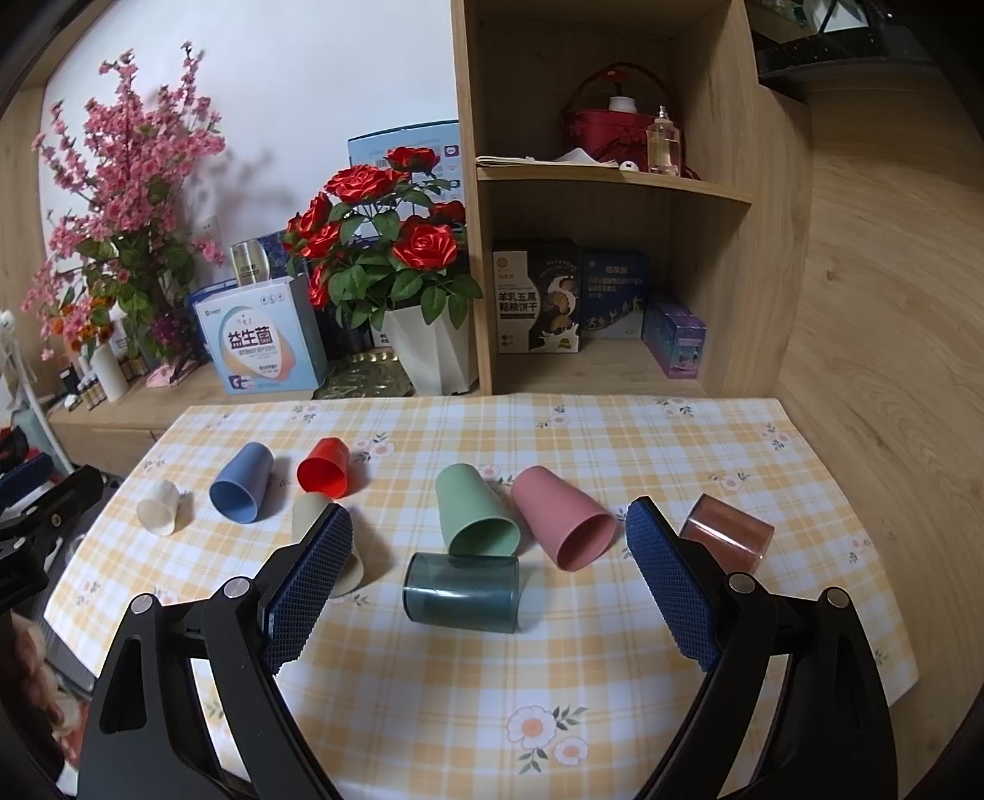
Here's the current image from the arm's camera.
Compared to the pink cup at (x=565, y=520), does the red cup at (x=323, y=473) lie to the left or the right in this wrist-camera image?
left
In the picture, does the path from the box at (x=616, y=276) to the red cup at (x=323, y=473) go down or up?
down
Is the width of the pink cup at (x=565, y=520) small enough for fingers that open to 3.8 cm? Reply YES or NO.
NO
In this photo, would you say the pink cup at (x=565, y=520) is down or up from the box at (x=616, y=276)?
down
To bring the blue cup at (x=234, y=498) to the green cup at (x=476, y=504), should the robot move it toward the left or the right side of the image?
right
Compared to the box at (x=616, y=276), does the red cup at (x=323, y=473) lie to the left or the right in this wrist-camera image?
left
